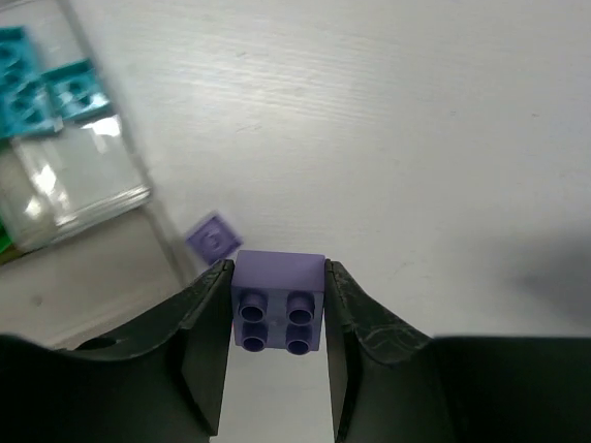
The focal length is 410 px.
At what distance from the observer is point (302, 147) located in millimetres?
320

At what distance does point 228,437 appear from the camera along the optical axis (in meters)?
0.35

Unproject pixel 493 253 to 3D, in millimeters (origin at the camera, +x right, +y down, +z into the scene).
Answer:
(182, 29, 371)

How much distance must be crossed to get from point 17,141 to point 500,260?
404 mm

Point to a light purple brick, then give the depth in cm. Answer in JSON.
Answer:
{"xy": [278, 308], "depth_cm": 14.0}

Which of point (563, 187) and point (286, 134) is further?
point (563, 187)

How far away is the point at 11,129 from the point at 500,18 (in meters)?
0.38

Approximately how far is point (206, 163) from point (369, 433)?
0.27m

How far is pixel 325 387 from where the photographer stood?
0.36m

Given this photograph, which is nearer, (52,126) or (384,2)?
(52,126)

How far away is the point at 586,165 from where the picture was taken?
0.38m

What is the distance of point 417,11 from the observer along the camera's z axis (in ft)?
1.05

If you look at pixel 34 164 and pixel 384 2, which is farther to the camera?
pixel 384 2

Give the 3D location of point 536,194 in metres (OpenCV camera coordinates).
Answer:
(0.221, -0.025, 0.370)

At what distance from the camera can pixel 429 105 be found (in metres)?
0.34

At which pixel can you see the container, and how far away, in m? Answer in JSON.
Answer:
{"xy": [74, 183], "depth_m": 0.290}

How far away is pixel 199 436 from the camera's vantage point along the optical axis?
0.09 metres

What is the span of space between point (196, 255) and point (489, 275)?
264 millimetres

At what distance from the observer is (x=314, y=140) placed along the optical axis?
1.054ft
